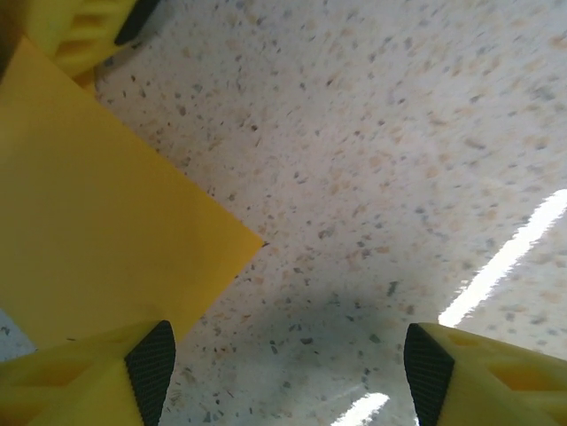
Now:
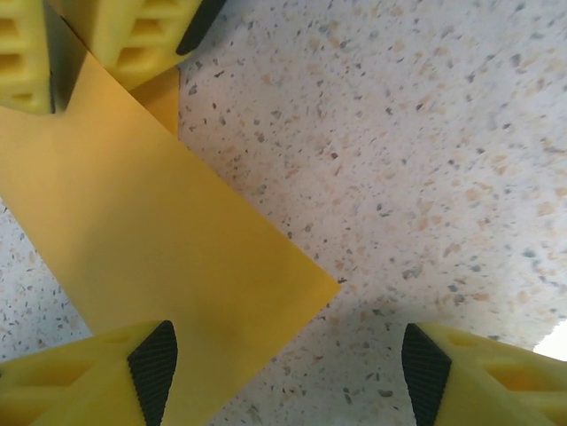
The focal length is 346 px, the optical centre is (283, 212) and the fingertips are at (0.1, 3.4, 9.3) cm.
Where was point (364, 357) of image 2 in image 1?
[287, 311]
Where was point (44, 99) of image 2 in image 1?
out of view
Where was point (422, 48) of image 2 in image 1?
[330, 28]
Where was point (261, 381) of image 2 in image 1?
[194, 344]
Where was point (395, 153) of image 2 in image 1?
[309, 125]
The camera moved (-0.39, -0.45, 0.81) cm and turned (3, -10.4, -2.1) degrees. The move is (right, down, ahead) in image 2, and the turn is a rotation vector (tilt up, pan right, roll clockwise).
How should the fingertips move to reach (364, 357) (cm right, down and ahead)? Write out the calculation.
In image 1: (287, 311)
Lens distortion: small
With the camera's turn undone = (287, 311) rotated by (-3, 10.4, 2.1) degrees = (347, 334)
Shift in y = 334 - 357 = -23 px
Pixels from centre = 334 - 212 = 122 px
Depth = (focal length * move down - pixels from centre * move ahead) / shift = (346 * (-0.45) - 122 * 0.81) / (-23) = (-155.7 - 98.82) / (-23) = -254.52 / (-23) = 11.1 cm
Right of the camera = (x - centre x) * depth / focal length = (364 - 283) * 11.1 / 346 = 2.6 cm
Down from the camera = (y - centre y) * depth / focal length = (357 - 212) * 11.1 / 346 = 4.7 cm
Offset = (right, down, depth) - fingertips = (2.6, 4.7, 11.1) - (0.1, 3.4, 9.3) = (2.5, 1.3, 1.8) cm
Between the fingers? no
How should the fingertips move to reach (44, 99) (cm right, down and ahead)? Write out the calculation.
In image 1: out of view, so can't triangulate
Depth by eye ≈ 9.5 cm
Right of the camera = (x - centre x) * depth / focal length = (44 - 283) * 9.5 / 346 = -6.6 cm
Down from the camera = (y - centre y) * depth / focal length = (99 - 212) * 9.5 / 346 = -3.1 cm
Offset = (right, down, depth) - fingertips = (-6.6, -3.1, 9.5) - (0.1, 3.4, 9.3) = (-6.7, -6.5, 0.2) cm
Between the fingers? no
